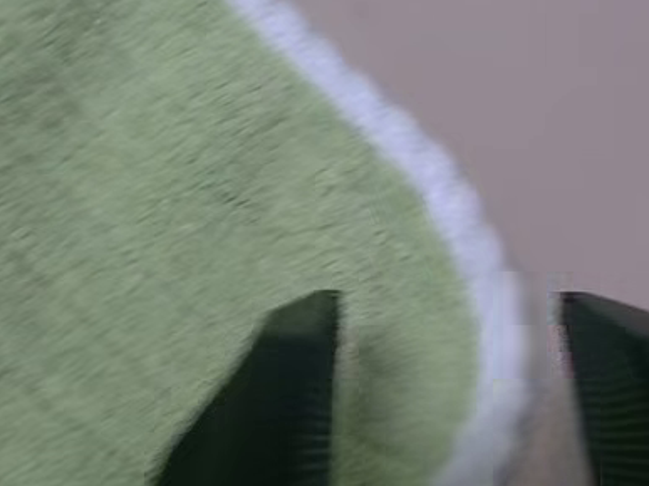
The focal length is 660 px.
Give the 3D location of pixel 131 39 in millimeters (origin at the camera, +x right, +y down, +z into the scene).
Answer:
(-35, -37, 123)

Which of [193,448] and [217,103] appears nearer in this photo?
[193,448]

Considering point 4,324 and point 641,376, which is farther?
point 4,324

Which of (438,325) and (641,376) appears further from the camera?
(438,325)

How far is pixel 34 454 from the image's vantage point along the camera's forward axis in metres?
0.10

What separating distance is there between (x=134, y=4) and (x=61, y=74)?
0.78 inches

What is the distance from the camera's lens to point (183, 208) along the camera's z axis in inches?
4.49

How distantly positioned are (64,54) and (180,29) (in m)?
0.02

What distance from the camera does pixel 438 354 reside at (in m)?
0.11

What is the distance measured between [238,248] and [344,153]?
0.03 metres

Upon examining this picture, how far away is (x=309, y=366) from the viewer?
76 mm

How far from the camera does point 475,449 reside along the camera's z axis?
0.10 m

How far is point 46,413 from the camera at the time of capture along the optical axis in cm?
10.2

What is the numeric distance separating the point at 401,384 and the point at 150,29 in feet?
0.26

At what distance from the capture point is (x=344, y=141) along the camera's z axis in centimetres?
12.0

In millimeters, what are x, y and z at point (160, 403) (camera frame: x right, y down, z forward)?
(-25, 25, 105)

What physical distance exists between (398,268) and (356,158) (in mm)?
21

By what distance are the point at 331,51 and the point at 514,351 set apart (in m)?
0.07

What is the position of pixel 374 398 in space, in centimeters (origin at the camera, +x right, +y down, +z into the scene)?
(0.8, 2.5, 10.8)

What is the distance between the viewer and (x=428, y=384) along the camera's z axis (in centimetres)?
10.8

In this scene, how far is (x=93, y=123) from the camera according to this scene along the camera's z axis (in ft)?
0.39
